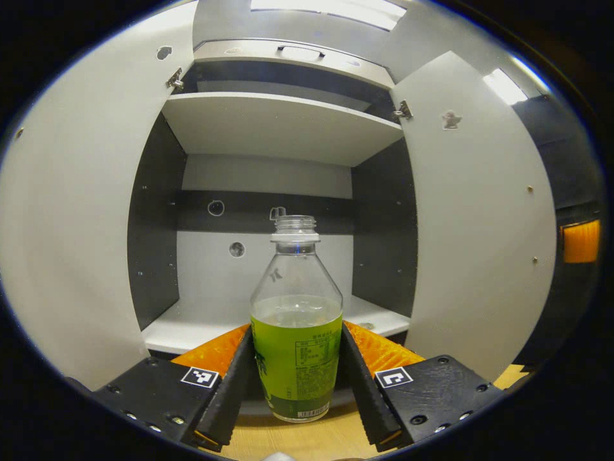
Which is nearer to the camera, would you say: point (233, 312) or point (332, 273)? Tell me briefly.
Looks like point (233, 312).
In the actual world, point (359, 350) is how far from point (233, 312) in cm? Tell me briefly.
Somewhere around 37.7 cm.
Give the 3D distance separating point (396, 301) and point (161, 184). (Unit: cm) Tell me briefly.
About 53.4 cm.
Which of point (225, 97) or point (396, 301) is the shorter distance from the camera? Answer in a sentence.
Point (225, 97) is closest.
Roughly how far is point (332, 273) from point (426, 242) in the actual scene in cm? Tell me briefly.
Roughly 29.3 cm in a straight line.
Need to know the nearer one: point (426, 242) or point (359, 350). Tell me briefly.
Point (359, 350), by the look of it.
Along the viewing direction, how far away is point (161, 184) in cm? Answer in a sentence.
I'd estimate 30.5 cm.
